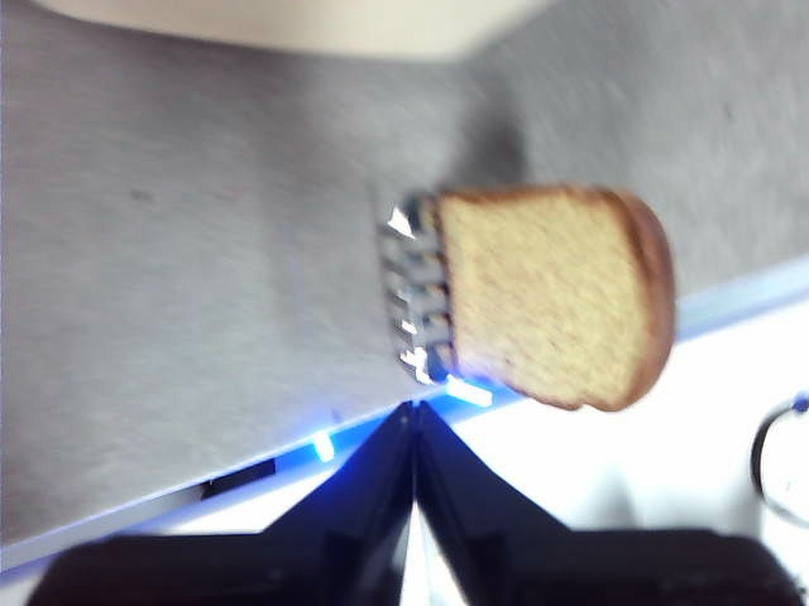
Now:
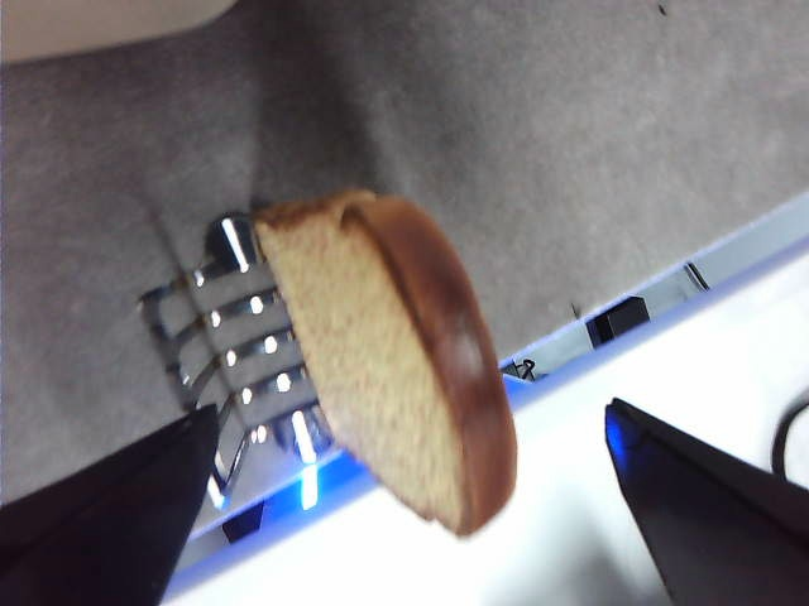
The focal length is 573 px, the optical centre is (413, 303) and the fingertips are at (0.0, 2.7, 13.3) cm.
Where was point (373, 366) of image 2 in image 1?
[565, 297]
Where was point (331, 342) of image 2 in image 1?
[511, 285]
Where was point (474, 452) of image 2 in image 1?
[656, 344]
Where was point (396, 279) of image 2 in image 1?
[631, 234]
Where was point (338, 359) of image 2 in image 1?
[513, 298]
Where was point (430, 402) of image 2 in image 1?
[629, 314]
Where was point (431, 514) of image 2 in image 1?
[580, 403]
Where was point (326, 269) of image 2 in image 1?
[538, 230]
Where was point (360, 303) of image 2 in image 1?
[575, 252]
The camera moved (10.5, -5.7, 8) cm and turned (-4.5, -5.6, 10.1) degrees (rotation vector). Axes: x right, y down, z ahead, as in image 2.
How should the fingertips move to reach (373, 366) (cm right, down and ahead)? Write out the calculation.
Same point in image 1: (565, 297)
Lens distortion: small
With the camera's turn undone = (565, 297) rotated by (4.5, 5.6, -10.1) degrees = (620, 218)
Shift in x = 620 - 373 = 247 px
Pixels from centre = 620 - 413 = 207 px
Depth = (focal length × move right - pixels from centre × move ahead) / shift = (573 × 10.5 - 207 × 8) / 247 = (6016.5 - 1656) / 247 = 4360.5 / 247 = 17.7 cm
Right of the camera = (x - centre x) × depth / focal length = (373 - 413) × 17.7 / 573 = -1.2 cm
Down from the camera = (y - centre y) × depth / focal length = (366 - 303) × 17.7 / 573 = 1.9 cm
Offset = (right, down, depth) - fingertips = (-1.2, 1.9, 17.7) - (0.0, 2.7, 13.3) = (-1.2, -0.8, 4.4) cm
Is that point where the fingertips would close? no
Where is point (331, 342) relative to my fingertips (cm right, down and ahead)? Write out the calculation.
Same point in image 1: (511, 285)
Lens distortion: small
With the camera's turn undone = (511, 285) rotated by (4.5, 5.6, -10.1) degrees = (562, 217)
Shift in x = 562 - 331 = 231 px
Pixels from centre = 562 - 413 = 149 px
Depth = (focal length × move right - pixels from centre × move ahead) / shift = (573 × 10.5 - 149 × 8) / 231 = (6016.5 - 1192) / 231 = 4824.5 / 231 = 20.9 cm
Right of the camera = (x - centre x) × depth / focal length = (331 - 413) × 20.9 / 573 = -3.0 cm
Down from the camera = (y - centre y) × depth / focal length = (342 - 303) × 20.9 / 573 = 1.4 cm
Offset = (right, down, depth) - fingertips = (-3.0, 1.4, 20.9) - (0.0, 2.7, 13.3) = (-3.0, -1.3, 7.6) cm
Is that point where the fingertips would close? no
